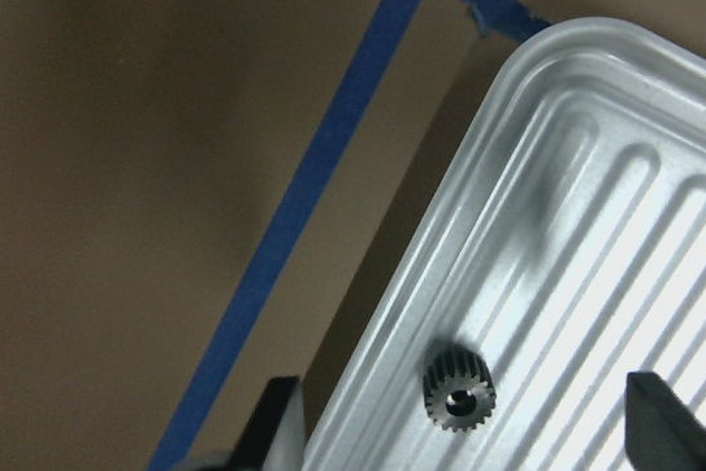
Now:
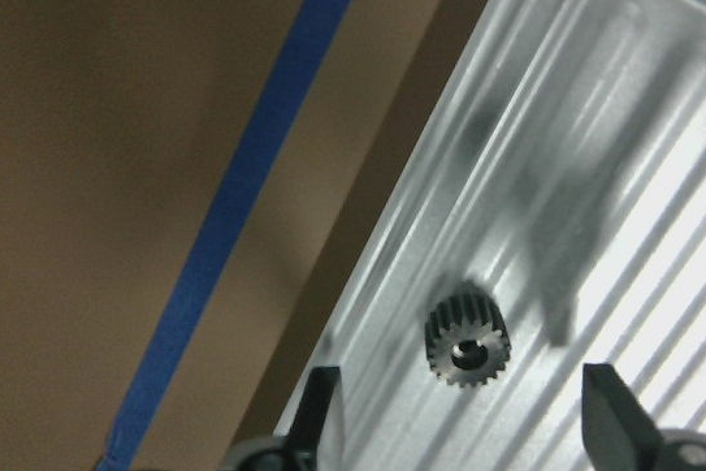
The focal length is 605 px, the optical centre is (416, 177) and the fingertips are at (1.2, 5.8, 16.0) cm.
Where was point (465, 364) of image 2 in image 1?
[457, 411]
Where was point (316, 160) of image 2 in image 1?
[333, 239]
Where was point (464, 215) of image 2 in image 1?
[456, 284]
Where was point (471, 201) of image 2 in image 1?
[461, 272]
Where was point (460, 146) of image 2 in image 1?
[453, 227]
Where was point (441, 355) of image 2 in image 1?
[437, 404]
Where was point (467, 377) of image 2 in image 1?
[459, 423]
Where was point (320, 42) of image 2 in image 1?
[339, 144]
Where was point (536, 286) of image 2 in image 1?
[516, 344]
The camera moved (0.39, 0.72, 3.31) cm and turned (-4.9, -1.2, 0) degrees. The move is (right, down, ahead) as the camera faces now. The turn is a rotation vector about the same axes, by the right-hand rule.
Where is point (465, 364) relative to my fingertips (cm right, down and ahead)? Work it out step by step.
Same point in image 1: (457, 411)
Lens distortion: small
With the camera's turn undone = (457, 411) rotated by (4.9, 1.2, 0) degrees = (468, 354)
Disparity in y = 354 − 364 = -10 px
Pixels from centre = 354 − 177 = 177 px
Depth = (focal length × move down − pixels from centre × move ahead) / disparity = (605 × 0.72 − 177 × 3.31) / (-10) = (435.6 − 585.87) / (-10) = -150.27 / (-10) = 15.0 cm
Right of the camera = (x − centre x) × depth / focal length = (465 − 416) × 15.0 / 605 = 1.2 cm
Down from the camera = (y − centre y) × depth / focal length = (364 − 177) × 15.0 / 605 = 4.6 cm
From the fingertips = (right, down, depth) − fingertips = (1.2, 4.6, 15.0) − (1.2, 5.8, 16.0) = (0.0, -1.2, -1.0) cm
If I closed now, would that point be between the fingertips? maybe
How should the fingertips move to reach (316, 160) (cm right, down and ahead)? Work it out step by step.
Same point in image 1: (333, 239)
Lens distortion: small
With the camera's turn undone = (333, 239) rotated by (4.9, 1.2, 0) degrees = (346, 187)
Disparity in x = 346 − 316 = 30 px
Pixels from centre = 346 − 416 = -70 px
Depth = (focal length × move right − pixels from centre × move ahead) / disparity = (605 × 0.39 − (-70) × 3.31) / 30 = (235.95 − (-231.7)) / 30 = 467.65 / 30 = 15.6 cm
Right of the camera = (x − centre x) × depth / focal length = (316 − 416) × 15.6 / 605 = -2.6 cm
Down from the camera = (y − centre y) × depth / focal length = (160 − 177) × 15.6 / 605 = -0.4 cm
From the fingertips = (right, down, depth) − fingertips = (-2.6, -0.4, 15.6) − (1.2, 5.8, 16.0) = (-3.8, -6.2, -0.4) cm
If I closed now, would that point be between the fingertips? no
